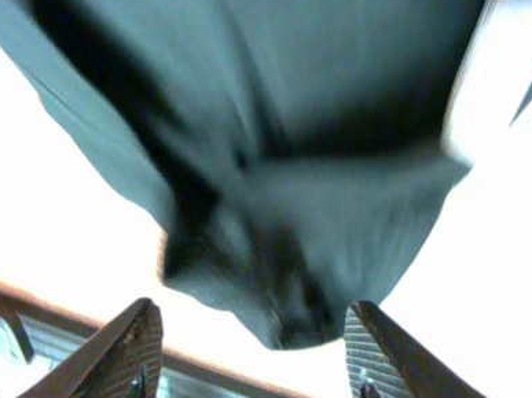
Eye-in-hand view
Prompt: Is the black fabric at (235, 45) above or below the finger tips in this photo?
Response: Above.

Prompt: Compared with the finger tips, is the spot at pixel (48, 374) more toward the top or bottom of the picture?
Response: Bottom.

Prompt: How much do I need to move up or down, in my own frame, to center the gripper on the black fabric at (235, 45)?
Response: 1.6 in up.

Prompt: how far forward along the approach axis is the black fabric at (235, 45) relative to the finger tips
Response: 3.7 in.

